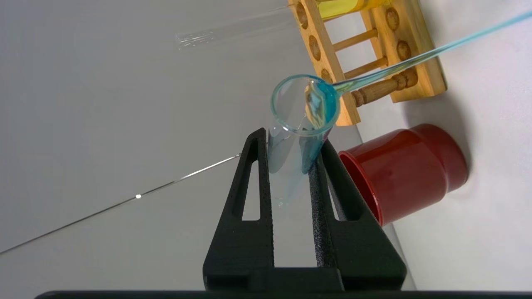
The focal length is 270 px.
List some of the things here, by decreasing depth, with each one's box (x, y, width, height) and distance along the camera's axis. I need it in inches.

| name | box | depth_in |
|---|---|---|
| wooden test tube rack | [288, 0, 158, 126] | 9.2 |
| red cup | [339, 124, 129, 101] | 9.1 |

